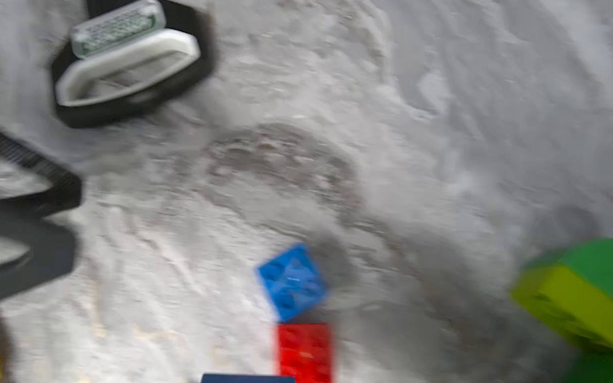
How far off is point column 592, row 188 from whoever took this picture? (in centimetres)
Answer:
I'd say 26.1 cm.
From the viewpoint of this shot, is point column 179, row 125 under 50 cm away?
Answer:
yes
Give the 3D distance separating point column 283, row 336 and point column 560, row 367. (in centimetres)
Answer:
Just about 17.0 cm.
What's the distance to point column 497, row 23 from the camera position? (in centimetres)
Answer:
I'd estimate 29.9 cm.
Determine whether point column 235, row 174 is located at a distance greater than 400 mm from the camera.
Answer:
no
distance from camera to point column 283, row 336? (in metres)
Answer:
About 0.179 m from the camera.
